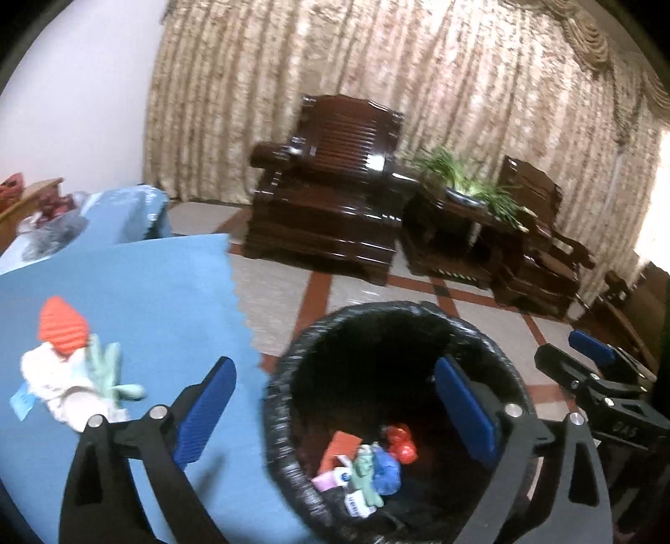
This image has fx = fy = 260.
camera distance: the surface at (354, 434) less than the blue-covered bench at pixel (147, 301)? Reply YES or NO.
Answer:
NO
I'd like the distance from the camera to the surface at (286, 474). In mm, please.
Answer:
167 mm
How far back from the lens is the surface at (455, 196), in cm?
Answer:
135.4 cm
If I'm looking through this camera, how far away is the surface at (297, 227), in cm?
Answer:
126.0 cm
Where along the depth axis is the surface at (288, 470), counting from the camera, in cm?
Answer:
17.0 cm
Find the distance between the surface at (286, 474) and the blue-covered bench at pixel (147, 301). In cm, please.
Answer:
31.8 cm
